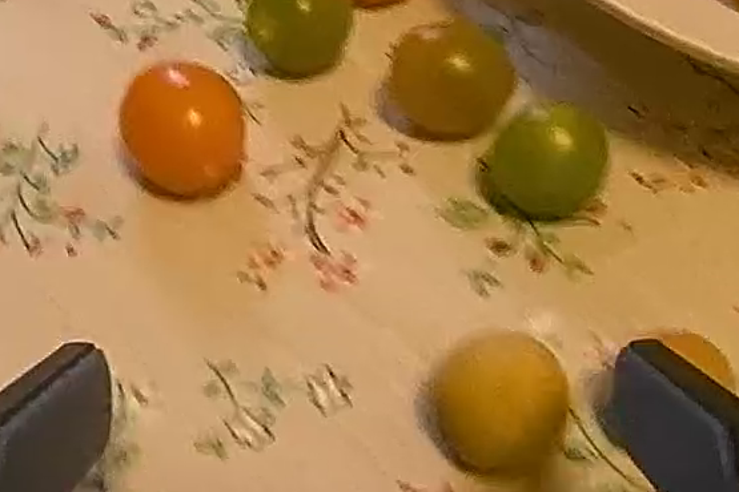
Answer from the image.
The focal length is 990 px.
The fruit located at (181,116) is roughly 1.2 inches across.
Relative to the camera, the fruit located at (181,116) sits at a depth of 9.1 inches.
